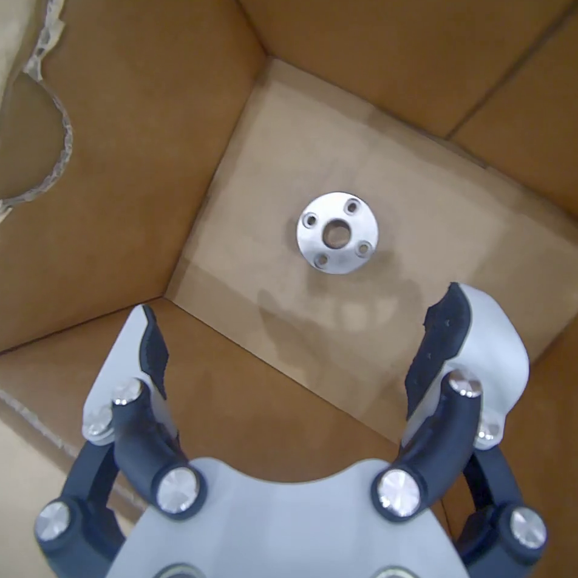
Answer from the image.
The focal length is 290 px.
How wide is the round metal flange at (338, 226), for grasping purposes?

Probably around 58 millimetres.

